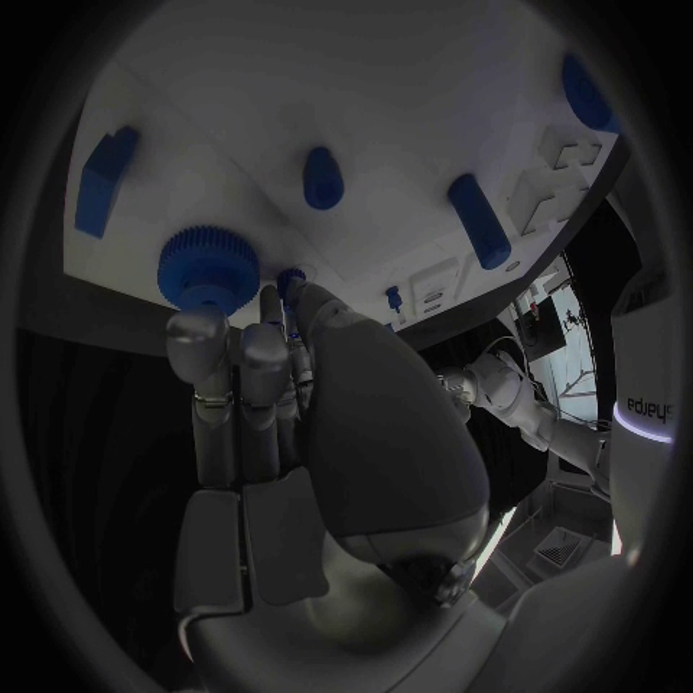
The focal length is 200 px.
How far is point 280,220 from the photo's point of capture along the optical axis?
0.288 feet

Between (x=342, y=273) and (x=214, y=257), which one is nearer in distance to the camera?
(x=214, y=257)

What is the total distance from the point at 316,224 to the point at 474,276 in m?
0.203

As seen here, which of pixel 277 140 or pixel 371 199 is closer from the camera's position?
pixel 277 140

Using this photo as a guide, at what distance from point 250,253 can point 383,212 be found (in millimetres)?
72

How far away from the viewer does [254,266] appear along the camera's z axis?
0.100 metres

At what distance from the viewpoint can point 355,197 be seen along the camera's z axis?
7.5 centimetres

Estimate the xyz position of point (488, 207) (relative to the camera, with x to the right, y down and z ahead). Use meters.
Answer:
(0.068, -0.051, 0.065)

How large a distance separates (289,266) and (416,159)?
0.091m

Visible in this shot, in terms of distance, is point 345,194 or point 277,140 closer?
point 277,140

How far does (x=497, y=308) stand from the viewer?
0.446m

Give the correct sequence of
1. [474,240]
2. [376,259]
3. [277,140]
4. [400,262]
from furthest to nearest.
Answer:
[400,262] > [376,259] > [474,240] > [277,140]

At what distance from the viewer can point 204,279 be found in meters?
0.080

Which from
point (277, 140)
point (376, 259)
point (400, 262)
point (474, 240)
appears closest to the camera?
point (277, 140)

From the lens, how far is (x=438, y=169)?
66 mm

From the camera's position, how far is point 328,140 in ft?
0.167

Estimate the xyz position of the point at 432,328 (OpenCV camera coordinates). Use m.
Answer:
(0.208, -0.033, 0.417)

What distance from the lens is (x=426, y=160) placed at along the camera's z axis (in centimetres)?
6.3

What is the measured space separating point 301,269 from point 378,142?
8.6 cm

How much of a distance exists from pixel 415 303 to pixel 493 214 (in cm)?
16.1

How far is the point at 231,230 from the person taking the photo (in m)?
0.082

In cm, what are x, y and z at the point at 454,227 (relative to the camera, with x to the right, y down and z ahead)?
(7.2, -6.1, 10.3)

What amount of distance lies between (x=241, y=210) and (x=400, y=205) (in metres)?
0.076
